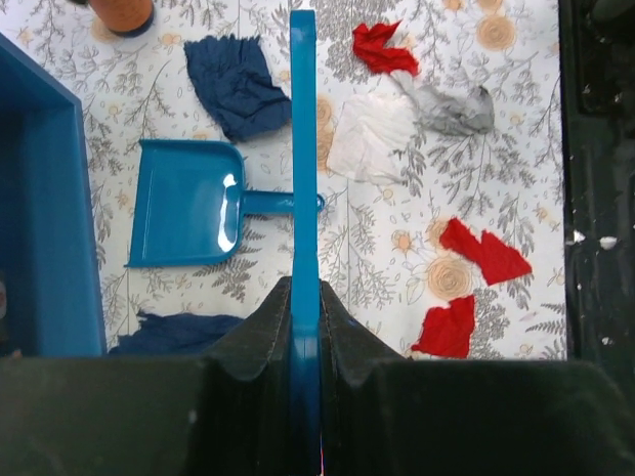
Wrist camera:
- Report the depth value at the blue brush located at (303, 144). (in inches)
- Its depth is about 4.9in.
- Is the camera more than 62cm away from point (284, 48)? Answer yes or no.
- No.
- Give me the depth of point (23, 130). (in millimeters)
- It's about 388mm away.
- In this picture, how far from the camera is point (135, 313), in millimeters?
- Around 370mm.
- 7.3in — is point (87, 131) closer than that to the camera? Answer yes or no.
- No.
